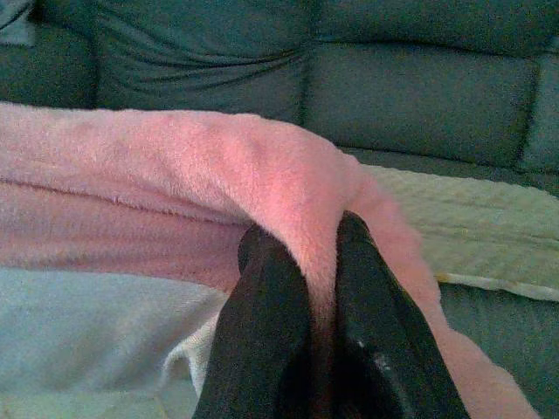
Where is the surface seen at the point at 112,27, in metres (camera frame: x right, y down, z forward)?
(-0.371, -0.397, 0.779)

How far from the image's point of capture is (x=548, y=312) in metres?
0.434

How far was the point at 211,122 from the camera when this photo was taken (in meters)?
0.104

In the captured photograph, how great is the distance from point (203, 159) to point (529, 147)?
3.041 feet

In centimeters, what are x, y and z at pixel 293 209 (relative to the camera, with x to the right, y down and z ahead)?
(0.3, 0.1, 7.3)

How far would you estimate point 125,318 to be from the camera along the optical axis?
9.6cm

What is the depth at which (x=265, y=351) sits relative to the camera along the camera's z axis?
0.055 m

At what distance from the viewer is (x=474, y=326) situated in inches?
17.06

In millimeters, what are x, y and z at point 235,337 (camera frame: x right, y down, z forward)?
(-7, 22, 59)

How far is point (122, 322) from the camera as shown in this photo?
96 mm

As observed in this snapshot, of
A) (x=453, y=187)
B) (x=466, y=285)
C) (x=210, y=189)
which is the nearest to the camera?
(x=210, y=189)

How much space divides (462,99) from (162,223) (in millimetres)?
840

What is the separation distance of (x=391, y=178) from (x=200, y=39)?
1.638ft

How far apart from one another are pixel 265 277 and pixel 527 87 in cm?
93.7

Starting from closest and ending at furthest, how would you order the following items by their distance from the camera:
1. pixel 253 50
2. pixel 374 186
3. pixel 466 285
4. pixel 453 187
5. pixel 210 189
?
pixel 210 189, pixel 374 186, pixel 466 285, pixel 453 187, pixel 253 50

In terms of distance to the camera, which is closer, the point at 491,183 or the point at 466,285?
the point at 466,285

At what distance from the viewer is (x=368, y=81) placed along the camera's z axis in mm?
795

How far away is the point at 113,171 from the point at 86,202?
0.012 meters

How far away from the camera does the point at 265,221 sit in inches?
2.99

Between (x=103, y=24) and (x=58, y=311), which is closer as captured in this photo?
(x=58, y=311)

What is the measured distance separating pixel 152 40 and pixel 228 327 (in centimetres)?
83.8

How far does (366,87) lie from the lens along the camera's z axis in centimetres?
79.6

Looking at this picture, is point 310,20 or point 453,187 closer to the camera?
point 453,187
